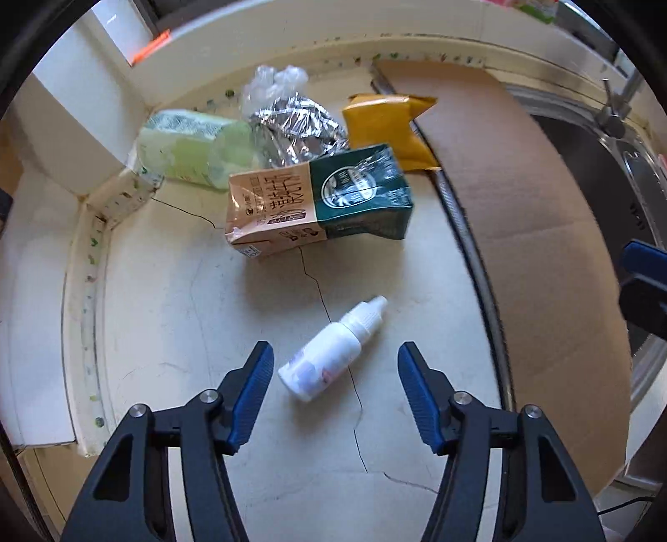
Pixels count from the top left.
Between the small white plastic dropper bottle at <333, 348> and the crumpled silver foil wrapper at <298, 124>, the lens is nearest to the small white plastic dropper bottle.
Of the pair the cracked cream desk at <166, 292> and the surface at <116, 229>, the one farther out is the surface at <116, 229>.
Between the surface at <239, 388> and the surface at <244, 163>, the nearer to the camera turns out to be the surface at <239, 388>.
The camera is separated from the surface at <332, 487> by 5 inches.
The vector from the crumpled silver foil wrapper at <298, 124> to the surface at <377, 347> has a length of 6 inches.
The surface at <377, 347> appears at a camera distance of 6 inches.
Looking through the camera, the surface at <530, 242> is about 6 inches away.
